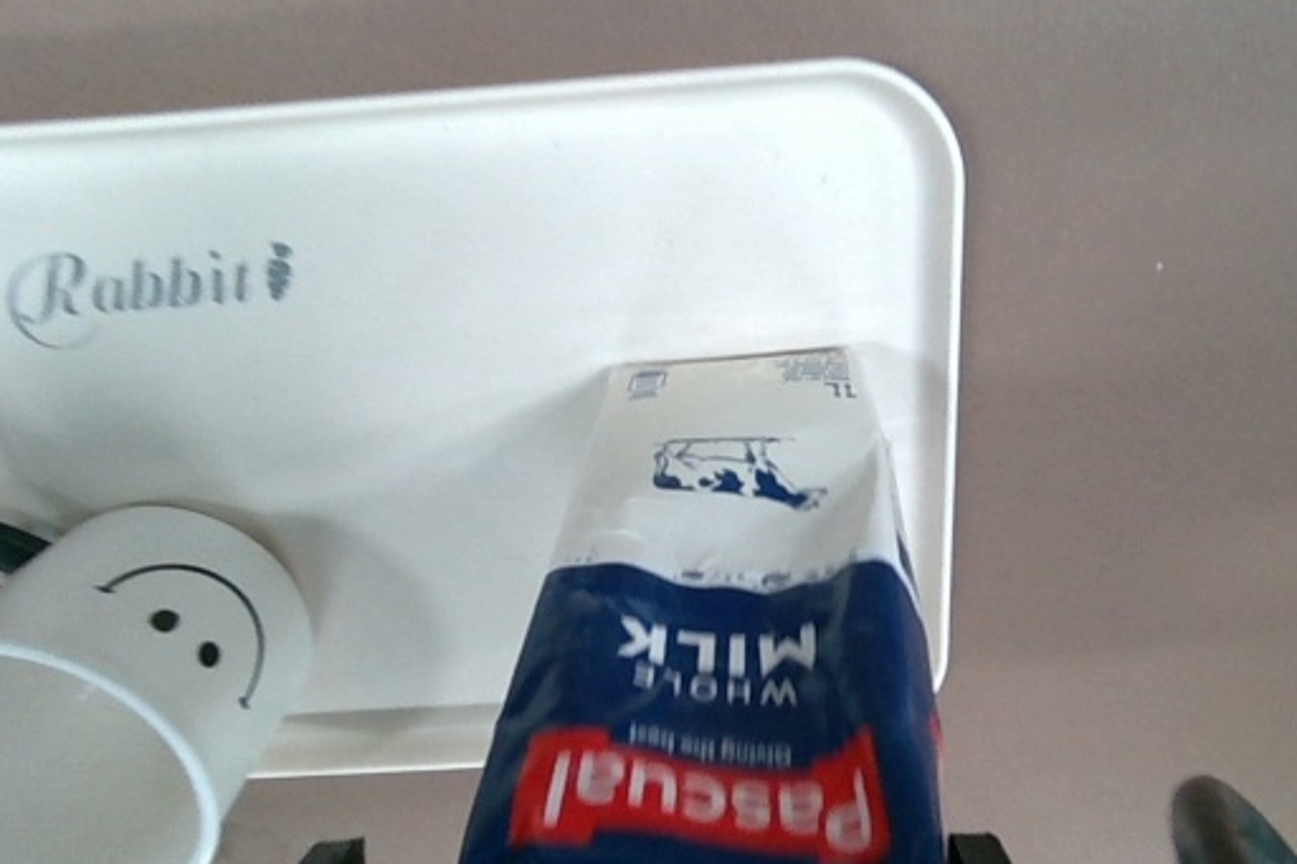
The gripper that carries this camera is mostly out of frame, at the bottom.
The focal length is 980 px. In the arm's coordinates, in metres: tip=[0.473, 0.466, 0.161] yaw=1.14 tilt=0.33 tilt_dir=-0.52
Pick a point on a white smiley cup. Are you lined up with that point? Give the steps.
White smiley cup: pixel (94, 713)
Spot straight below the gripper: (697, 468)
Gap right in the picture ≈ -0.185 m
Gap up in the picture ≈ -0.061 m
Picture right, in the arm's axes = (cos(yaw), sin(yaw)) = (cos(1.14), sin(1.14)) = (0.418, 0.909)
Picture up, in the arm's axes = (-sin(yaw), cos(yaw)) = (-0.909, 0.418)
Move = gap right * picture right + gap up * picture up = -0.185 * (0.418, 0.909) + (-0.061) * (-0.909, 0.418) = (-0.022, -0.194) m
Target = tip + move = (0.473, 0.466) + (-0.022, -0.194) = (0.451, 0.272) m
Length of the move = sqrt((-0.022)^2 + (-0.194)^2) = 0.195 m
Lined up (within 0.02 m)? 0.195 >= 0.02, so no
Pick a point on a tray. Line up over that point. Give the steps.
Tray: pixel (320, 325)
Spot straight below the gripper: (697, 468)
Gap right in the picture ≈ -0.109 m
Gap up in the picture ≈ 0.049 m
Picture right, in the arm's axes = (cos(yaw), sin(yaw)) = (cos(1.14), sin(1.14)) = (0.418, 0.909)
Picture up, in the arm's axes = (-sin(yaw), cos(yaw)) = (-0.909, 0.418)
Move = gap right * picture right + gap up * picture up = -0.109 * (0.418, 0.909) + 0.049 * (-0.909, 0.418) = (-0.090, -0.079) m
Target = tip + move = (0.473, 0.466) + (-0.090, -0.079) = (0.383, 0.387) m
Length of the move = sqrt((-0.090)^2 + (-0.079)^2) = 0.120 m
Lined up to begin with (within 0.02 m)? 0.120 >= 0.02, so no
